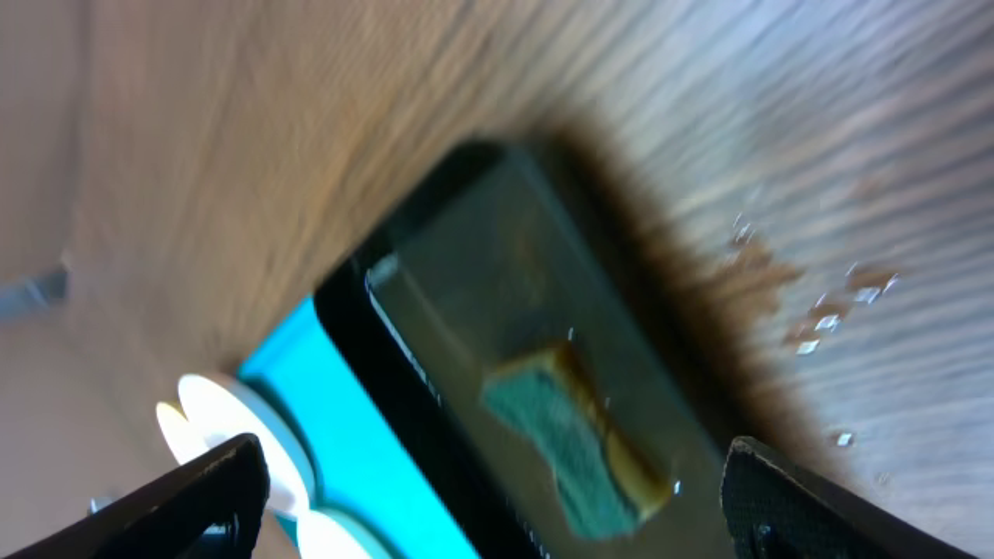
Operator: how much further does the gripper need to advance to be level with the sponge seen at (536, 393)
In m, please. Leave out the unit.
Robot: 0.120
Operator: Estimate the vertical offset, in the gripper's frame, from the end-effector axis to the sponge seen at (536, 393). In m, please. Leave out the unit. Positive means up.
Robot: -0.076
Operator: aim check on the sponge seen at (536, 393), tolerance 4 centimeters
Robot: No.
